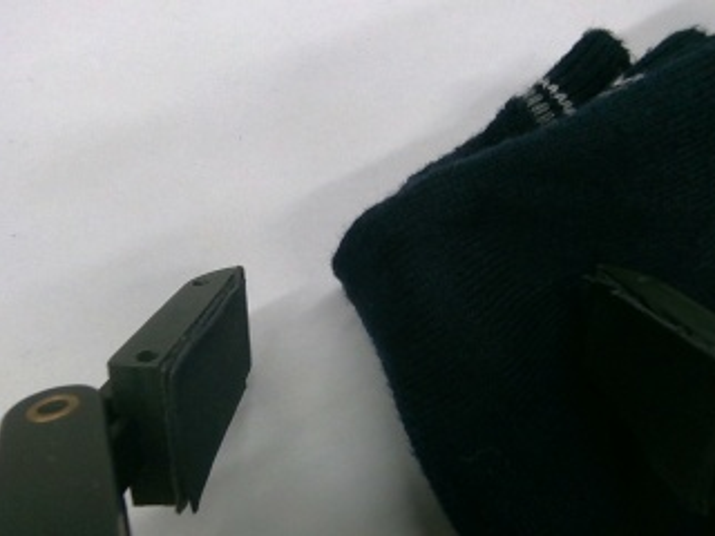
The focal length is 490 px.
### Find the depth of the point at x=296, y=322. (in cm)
11.2 cm

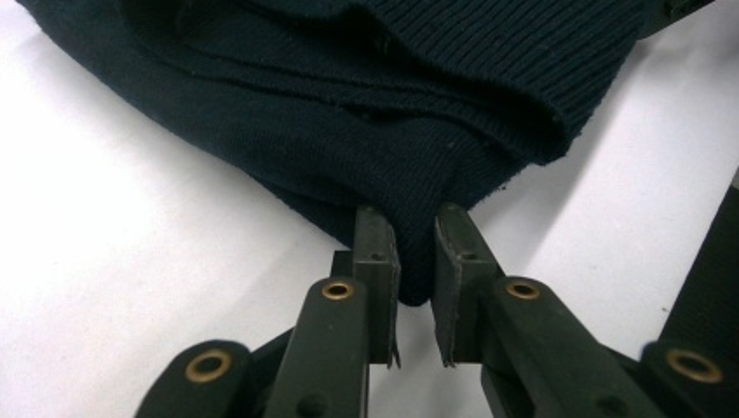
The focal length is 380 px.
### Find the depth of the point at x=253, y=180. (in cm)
14.2 cm

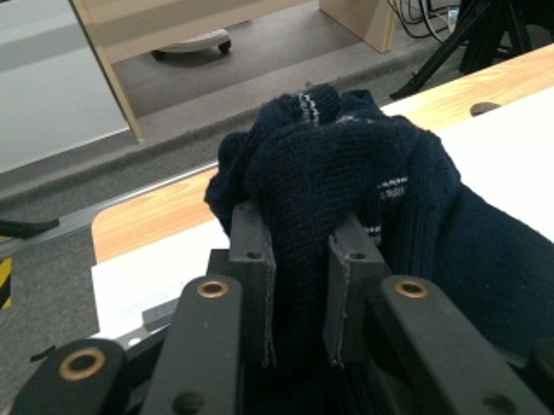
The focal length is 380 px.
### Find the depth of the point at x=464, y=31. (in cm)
141.9 cm

